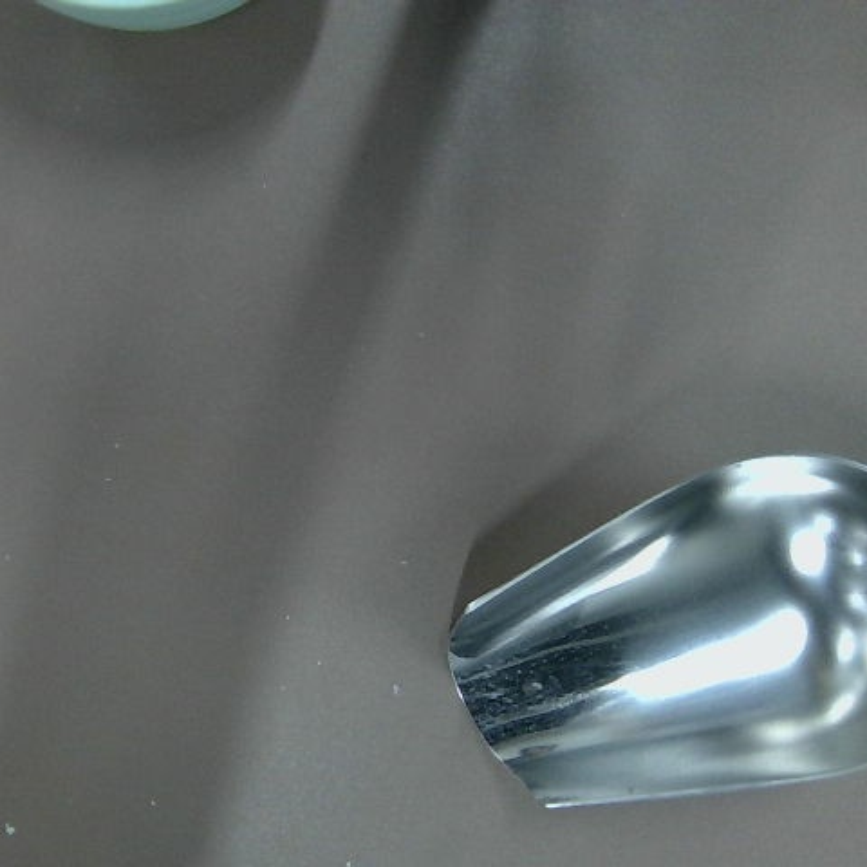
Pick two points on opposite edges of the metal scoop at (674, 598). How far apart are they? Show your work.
Physical span ≈ 9.5 cm
Edge pixels: (664, 492), (694, 792)
Span in pixels = sqrt((694 - 664)^2 + (792 - 492)^2) = 301 px
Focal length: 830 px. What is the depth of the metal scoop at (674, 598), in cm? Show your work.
Depth = focal length * physical span / span in pixels = 830 * 9.5 / 301 = 26.2 cm
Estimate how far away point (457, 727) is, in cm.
28.2
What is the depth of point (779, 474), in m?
0.255
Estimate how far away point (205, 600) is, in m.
0.285
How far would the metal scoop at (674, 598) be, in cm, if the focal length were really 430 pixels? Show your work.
Depth = focal length * physical span / span in pixels = 430 * 9.5 / 301 = 13.6 cm
